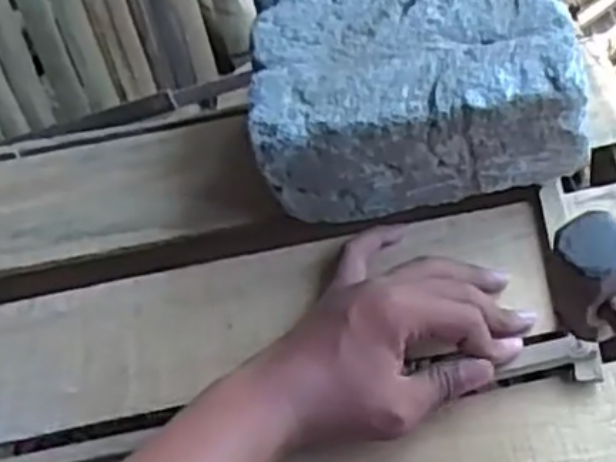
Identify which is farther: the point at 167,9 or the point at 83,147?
the point at 167,9

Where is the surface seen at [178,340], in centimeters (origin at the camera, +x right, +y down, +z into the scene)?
(-7.8, 6.7, 55.3)

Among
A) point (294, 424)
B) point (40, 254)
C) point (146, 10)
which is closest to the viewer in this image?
point (294, 424)

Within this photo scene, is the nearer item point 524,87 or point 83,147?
point 524,87

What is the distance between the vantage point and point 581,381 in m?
0.491

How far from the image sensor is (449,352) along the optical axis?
48.6 centimetres

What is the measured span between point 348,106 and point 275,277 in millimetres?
124

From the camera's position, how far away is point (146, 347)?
1.812 ft

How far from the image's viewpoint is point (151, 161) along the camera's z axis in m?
0.624

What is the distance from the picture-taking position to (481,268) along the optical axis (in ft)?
1.714

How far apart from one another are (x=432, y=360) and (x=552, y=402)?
78 millimetres

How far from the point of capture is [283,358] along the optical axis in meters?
0.475

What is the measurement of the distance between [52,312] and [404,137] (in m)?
0.245

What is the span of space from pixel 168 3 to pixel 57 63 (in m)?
0.132

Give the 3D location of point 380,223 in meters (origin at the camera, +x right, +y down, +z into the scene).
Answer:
(0.046, -0.005, 0.557)

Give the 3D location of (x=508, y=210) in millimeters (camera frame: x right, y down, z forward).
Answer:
(130, -13, 563)

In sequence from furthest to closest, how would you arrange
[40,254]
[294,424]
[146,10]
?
[146,10] → [40,254] → [294,424]

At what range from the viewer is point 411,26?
1.704 feet

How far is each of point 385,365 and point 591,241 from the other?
14.3 cm

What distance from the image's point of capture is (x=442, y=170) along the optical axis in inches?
20.65

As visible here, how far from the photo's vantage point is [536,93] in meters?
0.472

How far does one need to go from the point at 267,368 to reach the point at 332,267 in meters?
0.096
